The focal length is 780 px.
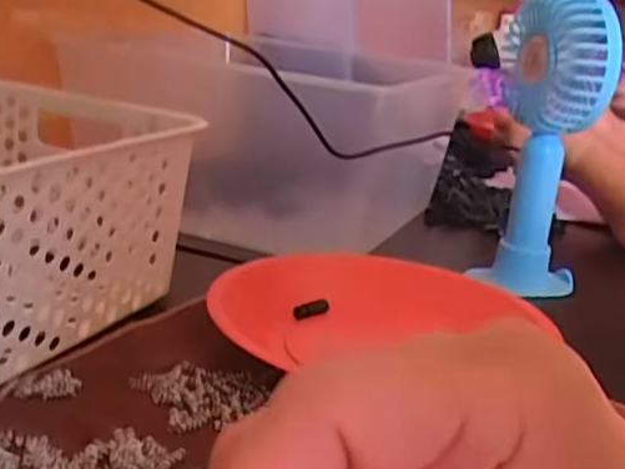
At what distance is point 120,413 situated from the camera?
0.362 meters

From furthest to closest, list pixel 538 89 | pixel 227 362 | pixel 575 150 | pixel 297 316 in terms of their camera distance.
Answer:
1. pixel 575 150
2. pixel 538 89
3. pixel 297 316
4. pixel 227 362

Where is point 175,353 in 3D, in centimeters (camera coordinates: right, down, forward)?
(-7.3, 6.4, 42.0)

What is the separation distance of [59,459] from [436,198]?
21.35 inches

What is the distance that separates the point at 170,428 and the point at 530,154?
347 mm

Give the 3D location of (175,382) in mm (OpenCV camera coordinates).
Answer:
(-68, 73, 389)

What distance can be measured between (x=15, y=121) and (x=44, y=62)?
0.153m

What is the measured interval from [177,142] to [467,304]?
0.721 ft

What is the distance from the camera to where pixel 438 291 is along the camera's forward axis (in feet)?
1.727

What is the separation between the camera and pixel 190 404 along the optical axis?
0.372 m

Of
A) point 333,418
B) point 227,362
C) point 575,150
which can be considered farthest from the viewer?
point 575,150

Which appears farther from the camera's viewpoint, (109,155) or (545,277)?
(545,277)

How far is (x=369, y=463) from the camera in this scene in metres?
0.135

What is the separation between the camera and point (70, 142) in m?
0.646

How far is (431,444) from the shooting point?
0.135 m

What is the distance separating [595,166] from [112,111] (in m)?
0.471

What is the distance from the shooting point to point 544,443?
138mm

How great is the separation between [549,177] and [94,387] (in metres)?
0.355

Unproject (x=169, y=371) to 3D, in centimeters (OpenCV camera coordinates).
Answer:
(-7.4, 7.1, 40.6)

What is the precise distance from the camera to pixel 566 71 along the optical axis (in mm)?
535

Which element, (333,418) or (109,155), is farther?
(109,155)

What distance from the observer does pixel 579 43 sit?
51.9 centimetres

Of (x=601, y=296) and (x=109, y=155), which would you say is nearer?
(x=109, y=155)
